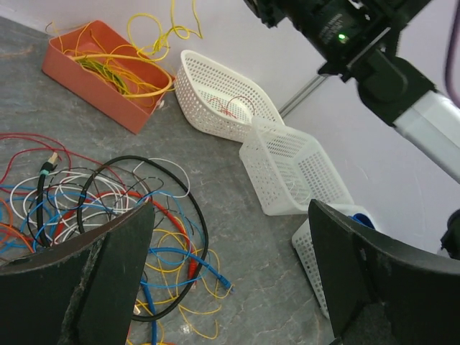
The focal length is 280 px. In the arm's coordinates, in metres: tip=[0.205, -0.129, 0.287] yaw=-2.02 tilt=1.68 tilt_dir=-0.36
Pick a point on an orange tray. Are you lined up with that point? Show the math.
Orange tray: at (131, 113)
Going straight down, the gripper lands at: (67, 342)
Gap right in the image ≈ -0.051 m (measured parallel to the ground, though from here the point appears right of the landing spot)
Gap up in the image ≈ 0.356 m
Image right, in the arm's axes = (cos(yaw), sin(yaw)) = (cos(-2.02), sin(-2.02)) = (-0.434, -0.901)
Image up, in the arm's axes = (-sin(yaw), cos(yaw)) = (0.901, -0.434)
Move = gap right × image right + gap up × image up = -0.051 × (-0.434, -0.901) + 0.356 × (0.901, -0.434) = (0.343, -0.109) m
New position = tip + move = (0.205, -0.129) + (0.343, -0.109) = (0.548, -0.238) m
Length of the move = √(0.343² + (-0.109)²) = 0.360 m
Lined up (within 0.02 m)? 0.360 ≥ 0.02, so no
